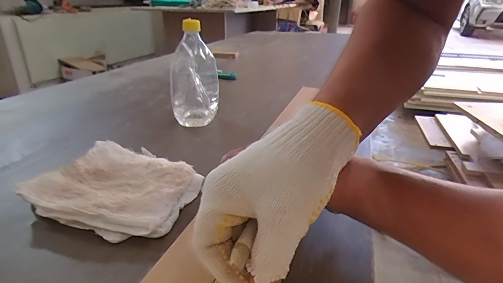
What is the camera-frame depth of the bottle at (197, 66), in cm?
60.4
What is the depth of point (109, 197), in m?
0.38
